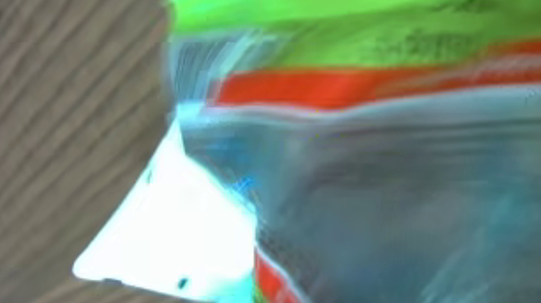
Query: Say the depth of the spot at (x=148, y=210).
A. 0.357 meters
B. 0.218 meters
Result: B.
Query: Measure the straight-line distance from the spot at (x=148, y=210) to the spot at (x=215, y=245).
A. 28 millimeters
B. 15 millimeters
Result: A.
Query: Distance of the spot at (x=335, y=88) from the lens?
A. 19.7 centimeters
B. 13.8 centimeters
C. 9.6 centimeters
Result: A.
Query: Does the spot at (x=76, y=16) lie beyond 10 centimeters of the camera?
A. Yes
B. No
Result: A.
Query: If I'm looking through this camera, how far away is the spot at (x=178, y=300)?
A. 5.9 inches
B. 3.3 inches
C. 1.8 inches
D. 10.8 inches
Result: D.
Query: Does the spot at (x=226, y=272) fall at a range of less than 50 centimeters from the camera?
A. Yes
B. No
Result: A.
